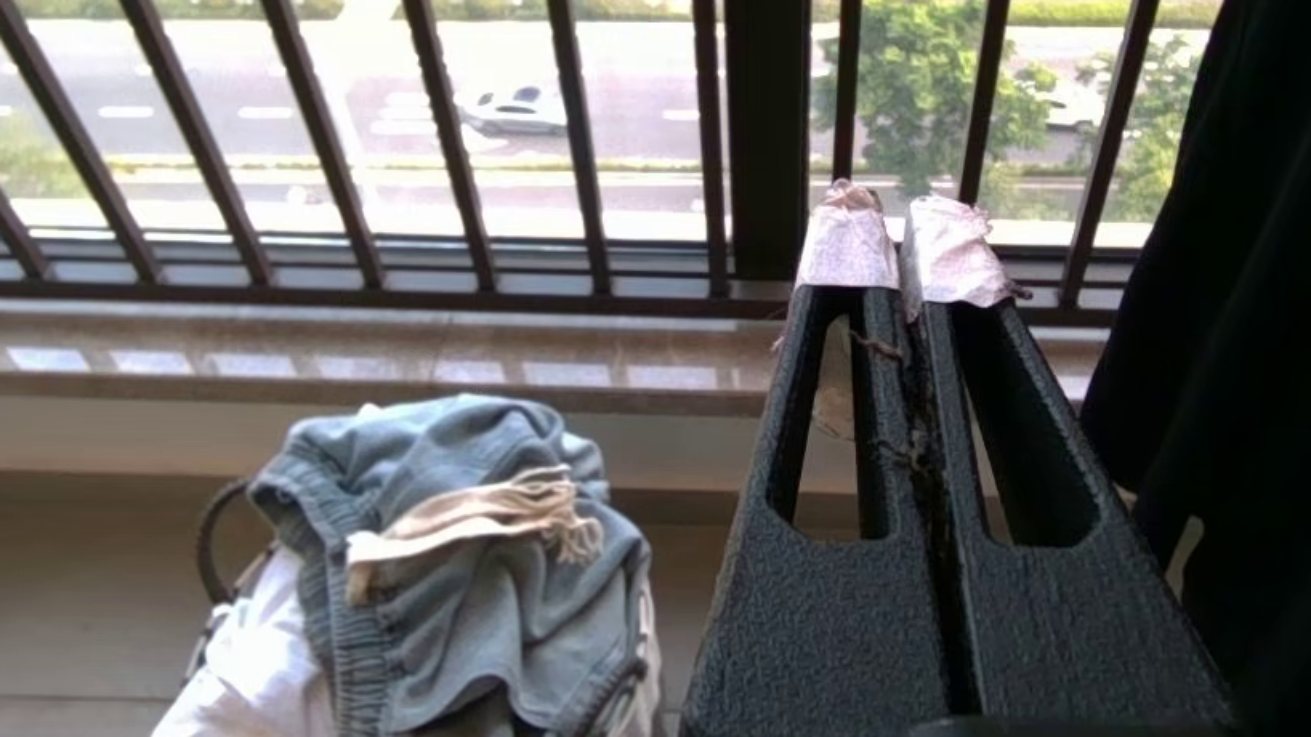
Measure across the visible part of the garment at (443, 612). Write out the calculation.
Actual size ≈ 24.9 cm
Edge pixels: (306, 625), (648, 593)
Apparent size = √((648 - 306)² + (625 - 593)²) = 343 px
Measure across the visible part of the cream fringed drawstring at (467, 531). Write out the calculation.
Actual size ≈ 16.8 cm
Edge pixels: (347, 554), (577, 511)
Apparent size = √((577 - 347)² + (554 - 511)²) = 234 px
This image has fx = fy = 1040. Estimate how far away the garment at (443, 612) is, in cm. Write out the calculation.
Distance = focal length · actual size / apparent size = 1040 · 24.9 / 343 = 75.5 cm
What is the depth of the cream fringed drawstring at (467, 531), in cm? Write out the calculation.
Distance = focal length · actual size / apparent size = 1040 · 16.8 / 234 = 74.7 cm
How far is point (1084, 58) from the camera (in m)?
1.097
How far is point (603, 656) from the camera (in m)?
0.756
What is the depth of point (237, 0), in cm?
109.6
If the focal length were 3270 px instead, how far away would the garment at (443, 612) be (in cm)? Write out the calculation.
Distance = focal length · actual size / apparent size = 3270 · 24.9 / 343 = 237.4 cm
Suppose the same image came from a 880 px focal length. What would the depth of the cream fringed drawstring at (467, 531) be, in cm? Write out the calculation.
Distance = focal length · actual size / apparent size = 880 · 16.8 / 234 = 63.2 cm
